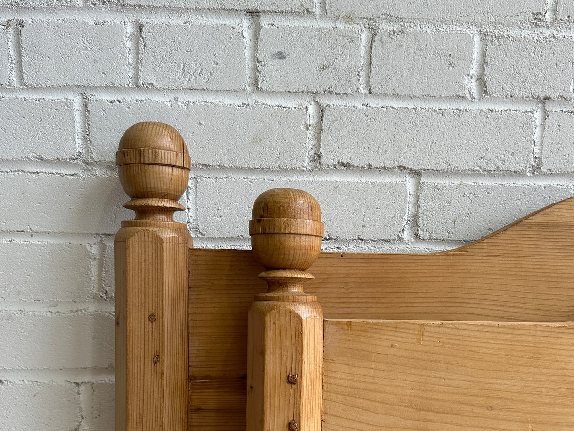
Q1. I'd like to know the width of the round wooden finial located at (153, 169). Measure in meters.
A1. 0.061 m

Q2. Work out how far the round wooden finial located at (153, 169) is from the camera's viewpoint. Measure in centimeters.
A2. 64.0 cm

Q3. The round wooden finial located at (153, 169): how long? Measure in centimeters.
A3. 8.5 cm

